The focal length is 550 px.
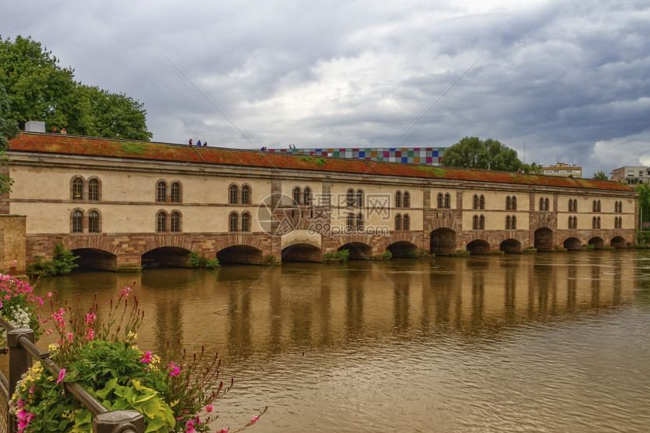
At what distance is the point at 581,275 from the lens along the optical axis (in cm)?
3634

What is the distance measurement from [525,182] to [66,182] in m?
43.7

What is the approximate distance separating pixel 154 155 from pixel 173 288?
36.6 feet

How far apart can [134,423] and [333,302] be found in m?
20.8

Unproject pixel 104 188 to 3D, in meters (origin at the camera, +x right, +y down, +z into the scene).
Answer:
(-12.91, -1.66, 32.12)

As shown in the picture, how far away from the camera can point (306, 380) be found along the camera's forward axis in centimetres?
1273

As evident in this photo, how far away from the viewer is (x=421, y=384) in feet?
41.0

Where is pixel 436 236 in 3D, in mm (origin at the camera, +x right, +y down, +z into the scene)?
(10403, 1849, 51409)

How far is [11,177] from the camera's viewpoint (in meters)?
29.2

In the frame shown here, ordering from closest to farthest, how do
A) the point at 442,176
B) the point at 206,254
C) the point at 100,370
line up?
the point at 100,370 < the point at 206,254 < the point at 442,176

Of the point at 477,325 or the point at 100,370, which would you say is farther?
the point at 477,325

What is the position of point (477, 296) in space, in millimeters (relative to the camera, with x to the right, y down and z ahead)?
(7329, 3841, 26326)

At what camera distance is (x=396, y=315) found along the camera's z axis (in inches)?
830

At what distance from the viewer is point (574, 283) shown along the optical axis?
32.2 metres

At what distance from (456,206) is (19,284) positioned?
42735mm

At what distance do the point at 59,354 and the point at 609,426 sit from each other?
9.62m

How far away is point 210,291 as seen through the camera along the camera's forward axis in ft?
86.5

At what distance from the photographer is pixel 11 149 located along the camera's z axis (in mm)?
28884

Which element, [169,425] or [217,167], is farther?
[217,167]

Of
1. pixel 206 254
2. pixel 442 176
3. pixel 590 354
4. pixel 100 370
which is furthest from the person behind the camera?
pixel 442 176

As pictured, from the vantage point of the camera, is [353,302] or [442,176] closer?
[353,302]

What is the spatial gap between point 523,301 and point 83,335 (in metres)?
22.2

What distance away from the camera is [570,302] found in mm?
25024
